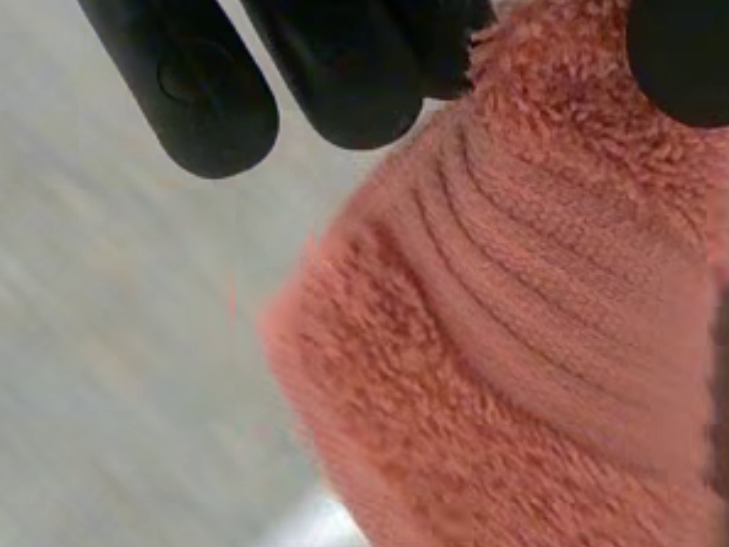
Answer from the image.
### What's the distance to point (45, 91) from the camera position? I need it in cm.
Estimated at 54.6 centimetres.

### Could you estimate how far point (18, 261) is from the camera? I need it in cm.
Its depth is about 55.1 centimetres.

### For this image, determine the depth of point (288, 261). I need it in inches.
About 23.1 inches from the camera.

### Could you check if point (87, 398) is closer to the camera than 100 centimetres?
yes

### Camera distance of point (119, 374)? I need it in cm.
Its depth is about 56.9 centimetres.

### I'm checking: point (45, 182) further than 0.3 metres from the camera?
yes

